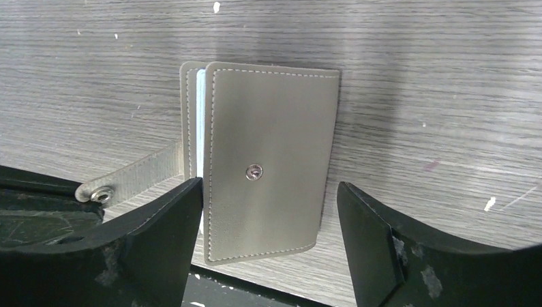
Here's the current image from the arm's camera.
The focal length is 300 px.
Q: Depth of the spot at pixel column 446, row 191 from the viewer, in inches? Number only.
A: 6.2
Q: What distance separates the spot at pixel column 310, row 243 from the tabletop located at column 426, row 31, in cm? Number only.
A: 13.0
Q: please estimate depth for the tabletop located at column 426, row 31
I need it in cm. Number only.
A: 14.1
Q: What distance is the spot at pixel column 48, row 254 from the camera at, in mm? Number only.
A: 49
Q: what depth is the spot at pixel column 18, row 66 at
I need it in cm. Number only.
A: 24.5
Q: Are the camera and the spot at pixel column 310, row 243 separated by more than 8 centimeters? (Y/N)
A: Y
